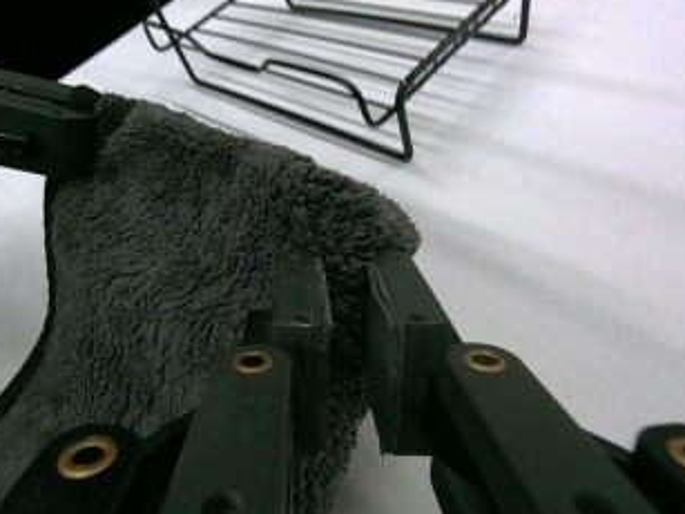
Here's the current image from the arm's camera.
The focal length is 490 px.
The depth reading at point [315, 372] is 7.9 centimetres.
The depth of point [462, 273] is 20.1 centimetres.
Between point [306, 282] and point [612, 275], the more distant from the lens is point [612, 275].
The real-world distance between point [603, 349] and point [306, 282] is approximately 12.6 centimetres.
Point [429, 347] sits 7.9 centimetres from the camera.
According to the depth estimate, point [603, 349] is 17.1 centimetres from the camera.
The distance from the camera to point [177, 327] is 13.7 centimetres.
